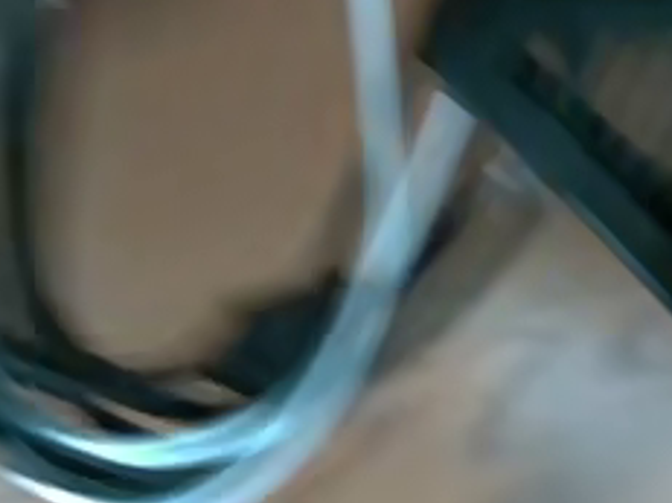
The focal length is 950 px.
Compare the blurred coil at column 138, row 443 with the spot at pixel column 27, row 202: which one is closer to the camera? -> Going with the spot at pixel column 27, row 202.
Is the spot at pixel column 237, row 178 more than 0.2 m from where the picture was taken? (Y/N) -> Y.
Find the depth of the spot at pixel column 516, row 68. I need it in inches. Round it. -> Maybe 7 in.
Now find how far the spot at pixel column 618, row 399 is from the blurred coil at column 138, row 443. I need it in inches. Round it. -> It's about 10 in.
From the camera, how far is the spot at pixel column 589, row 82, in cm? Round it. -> Close to 17 cm.
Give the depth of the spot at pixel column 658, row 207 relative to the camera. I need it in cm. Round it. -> 16 cm.
